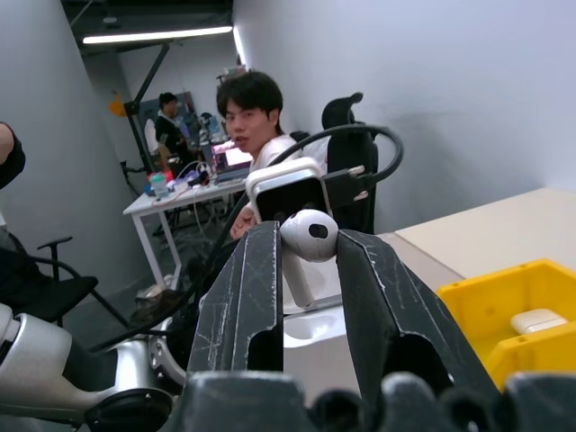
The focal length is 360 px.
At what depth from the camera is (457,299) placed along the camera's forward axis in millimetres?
393

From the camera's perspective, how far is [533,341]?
291 millimetres

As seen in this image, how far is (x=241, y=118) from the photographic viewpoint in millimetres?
990

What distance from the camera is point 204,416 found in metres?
0.04

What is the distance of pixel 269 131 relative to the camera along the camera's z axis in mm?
1018

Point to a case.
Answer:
(536, 320)

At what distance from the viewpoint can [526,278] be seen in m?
0.40

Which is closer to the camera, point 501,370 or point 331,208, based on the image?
point 331,208

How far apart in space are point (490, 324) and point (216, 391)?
1.459 ft

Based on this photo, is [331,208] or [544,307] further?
[544,307]

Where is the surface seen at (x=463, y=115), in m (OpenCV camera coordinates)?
(0.469, -0.259, 0.923)

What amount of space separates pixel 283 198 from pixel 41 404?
23.7 cm

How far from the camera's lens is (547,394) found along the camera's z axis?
0.153ft

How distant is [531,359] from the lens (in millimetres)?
298

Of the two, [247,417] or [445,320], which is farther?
[445,320]

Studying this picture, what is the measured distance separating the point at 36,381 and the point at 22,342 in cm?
3.0

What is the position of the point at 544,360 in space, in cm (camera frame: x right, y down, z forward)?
(22.2, 12.4, 29.9)
